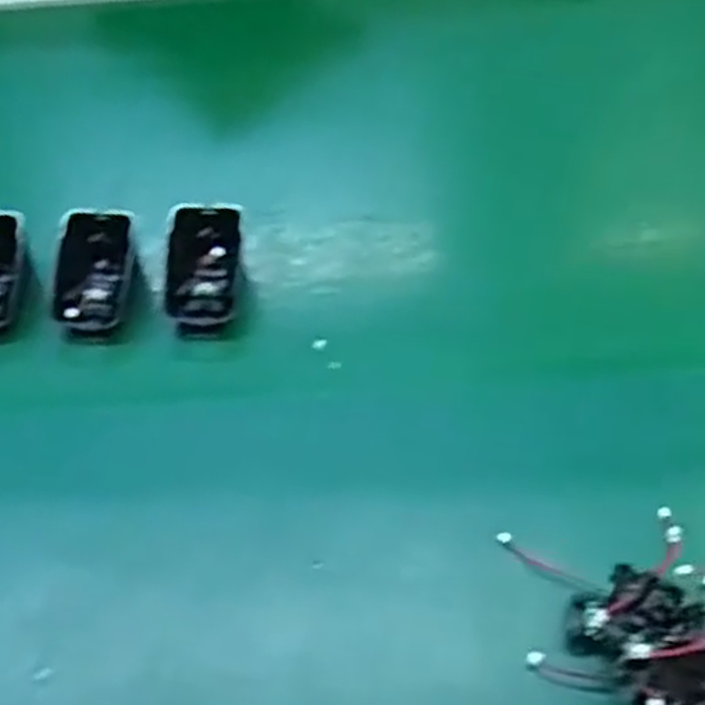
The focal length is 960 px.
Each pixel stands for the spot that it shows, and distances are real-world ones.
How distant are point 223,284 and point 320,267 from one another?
59 mm

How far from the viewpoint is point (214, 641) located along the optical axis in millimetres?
433

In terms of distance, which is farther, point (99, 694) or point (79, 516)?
point (79, 516)

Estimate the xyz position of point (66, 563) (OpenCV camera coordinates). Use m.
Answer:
(-0.137, 0.101, 0.453)

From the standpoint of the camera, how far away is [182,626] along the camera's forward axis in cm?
43.6

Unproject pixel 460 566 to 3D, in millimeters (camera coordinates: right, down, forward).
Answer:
(50, 99, 445)

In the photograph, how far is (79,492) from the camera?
18.88 inches

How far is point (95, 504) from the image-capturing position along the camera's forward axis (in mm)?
474

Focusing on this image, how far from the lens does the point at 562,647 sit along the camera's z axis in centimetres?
42.3

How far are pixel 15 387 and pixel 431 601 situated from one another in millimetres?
256

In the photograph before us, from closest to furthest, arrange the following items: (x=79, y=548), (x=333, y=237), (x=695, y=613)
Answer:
(x=695, y=613) < (x=79, y=548) < (x=333, y=237)

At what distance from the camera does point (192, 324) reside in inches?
21.16

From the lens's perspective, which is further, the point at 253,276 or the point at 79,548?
the point at 253,276

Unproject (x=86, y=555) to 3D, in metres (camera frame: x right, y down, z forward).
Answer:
(-0.127, 0.097, 0.455)

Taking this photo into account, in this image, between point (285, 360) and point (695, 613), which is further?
point (285, 360)

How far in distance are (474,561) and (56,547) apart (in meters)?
0.200

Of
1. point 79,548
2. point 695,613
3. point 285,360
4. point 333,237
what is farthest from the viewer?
point 333,237

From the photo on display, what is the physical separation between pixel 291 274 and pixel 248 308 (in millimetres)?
33

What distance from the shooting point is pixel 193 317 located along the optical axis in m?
0.536

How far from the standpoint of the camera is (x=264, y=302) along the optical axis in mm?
549

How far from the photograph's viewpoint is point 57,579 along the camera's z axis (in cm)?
44.9

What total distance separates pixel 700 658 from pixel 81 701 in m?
0.264

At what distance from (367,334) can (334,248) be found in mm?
67
